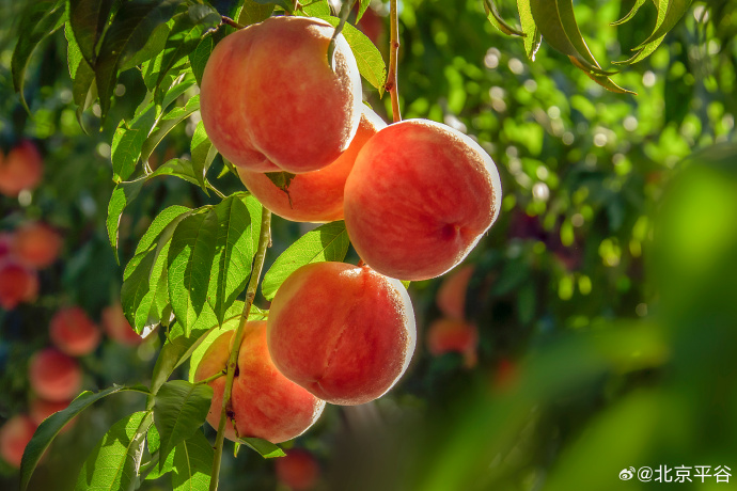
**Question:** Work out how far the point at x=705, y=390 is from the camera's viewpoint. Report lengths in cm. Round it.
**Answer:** 26 centimetres

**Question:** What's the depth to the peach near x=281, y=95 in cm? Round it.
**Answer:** 50 centimetres

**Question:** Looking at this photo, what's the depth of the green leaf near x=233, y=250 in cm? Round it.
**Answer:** 60 centimetres

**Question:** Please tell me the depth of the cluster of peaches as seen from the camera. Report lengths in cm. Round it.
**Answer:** 55 centimetres

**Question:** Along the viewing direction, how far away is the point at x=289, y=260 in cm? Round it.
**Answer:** 63 centimetres

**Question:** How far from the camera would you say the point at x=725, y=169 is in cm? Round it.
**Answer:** 27 centimetres

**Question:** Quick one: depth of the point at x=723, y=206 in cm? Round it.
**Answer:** 26 centimetres

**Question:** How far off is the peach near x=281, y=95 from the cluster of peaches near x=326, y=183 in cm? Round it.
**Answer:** 7 centimetres

